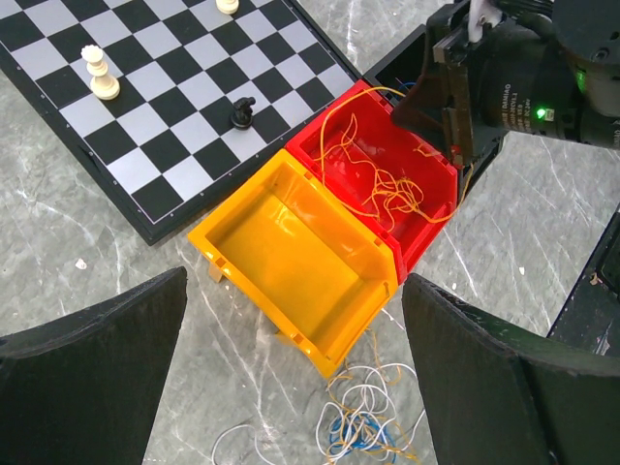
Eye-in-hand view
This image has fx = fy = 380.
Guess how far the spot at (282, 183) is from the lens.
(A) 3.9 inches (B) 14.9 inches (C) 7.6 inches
B

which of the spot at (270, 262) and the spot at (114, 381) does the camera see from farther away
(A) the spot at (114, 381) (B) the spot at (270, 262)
B

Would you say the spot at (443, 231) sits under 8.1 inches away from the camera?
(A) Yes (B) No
B

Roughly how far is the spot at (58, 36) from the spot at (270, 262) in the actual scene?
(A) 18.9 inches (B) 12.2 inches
B

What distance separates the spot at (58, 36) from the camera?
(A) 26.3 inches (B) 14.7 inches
B

